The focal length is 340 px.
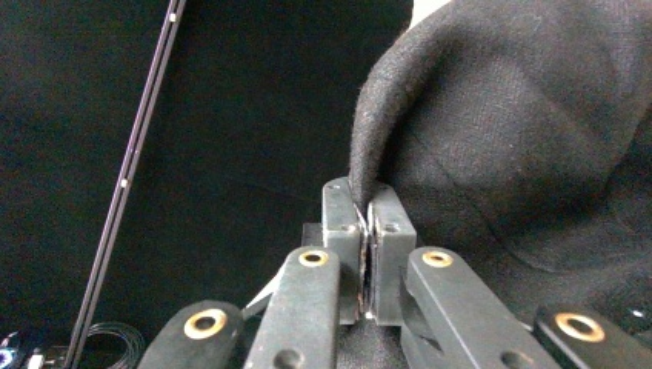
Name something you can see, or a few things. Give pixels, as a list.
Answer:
- cloth (525, 129)

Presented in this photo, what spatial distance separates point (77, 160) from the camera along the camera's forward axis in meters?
1.025

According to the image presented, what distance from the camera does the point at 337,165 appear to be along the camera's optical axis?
137.0 centimetres

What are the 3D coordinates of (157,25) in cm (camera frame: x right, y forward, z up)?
(-51.7, 102.3, 49.0)

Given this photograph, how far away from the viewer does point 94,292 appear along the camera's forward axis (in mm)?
1078

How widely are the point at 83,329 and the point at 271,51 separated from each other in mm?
1130

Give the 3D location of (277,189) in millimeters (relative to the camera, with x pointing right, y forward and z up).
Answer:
(-186, 1302, -22)

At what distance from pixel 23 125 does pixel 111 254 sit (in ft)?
1.481

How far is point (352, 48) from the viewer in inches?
50.47

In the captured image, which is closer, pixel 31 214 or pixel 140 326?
pixel 31 214

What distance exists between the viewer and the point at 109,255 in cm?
106.9

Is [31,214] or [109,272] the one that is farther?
[109,272]

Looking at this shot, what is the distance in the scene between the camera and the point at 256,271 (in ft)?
4.423

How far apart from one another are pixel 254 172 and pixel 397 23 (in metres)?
0.818

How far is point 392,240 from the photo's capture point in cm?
7.9

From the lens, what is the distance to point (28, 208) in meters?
1.010

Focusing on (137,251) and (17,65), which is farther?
(137,251)

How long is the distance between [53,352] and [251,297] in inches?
26.38
